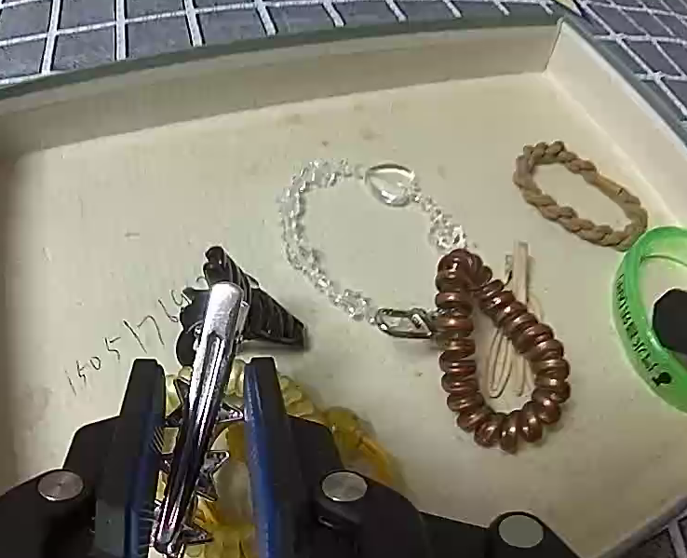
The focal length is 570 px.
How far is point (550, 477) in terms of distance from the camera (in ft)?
0.523

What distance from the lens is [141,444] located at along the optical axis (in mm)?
89

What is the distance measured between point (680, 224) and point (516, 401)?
0.439 ft

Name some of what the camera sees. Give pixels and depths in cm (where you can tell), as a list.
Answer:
- black leaf clip (265, 310): 16.1 cm
- brown coil hair tie (498, 357)
- green bangle (642, 329)
- silver hair clip (209, 366): 11.9 cm
- yellow coil hair tie (349, 431)
- cream tray (49, 170): 20.1 cm

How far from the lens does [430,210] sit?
0.213 m

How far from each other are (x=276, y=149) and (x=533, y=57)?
15.6cm

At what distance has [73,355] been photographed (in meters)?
0.159

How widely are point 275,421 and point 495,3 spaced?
33.3 cm

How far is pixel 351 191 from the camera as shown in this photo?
21.4 centimetres

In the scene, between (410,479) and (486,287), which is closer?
(410,479)

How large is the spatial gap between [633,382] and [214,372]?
146mm

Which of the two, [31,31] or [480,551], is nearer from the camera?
[480,551]

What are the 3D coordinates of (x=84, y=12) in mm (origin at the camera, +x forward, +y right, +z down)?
(278, -143, -153)

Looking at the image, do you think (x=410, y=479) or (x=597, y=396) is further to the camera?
(x=597, y=396)

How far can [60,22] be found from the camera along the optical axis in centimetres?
27.1

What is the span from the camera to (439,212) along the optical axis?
0.703ft

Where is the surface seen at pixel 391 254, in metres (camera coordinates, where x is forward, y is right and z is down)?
(0.199, 0.017, -0.008)

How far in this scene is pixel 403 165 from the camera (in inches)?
8.93
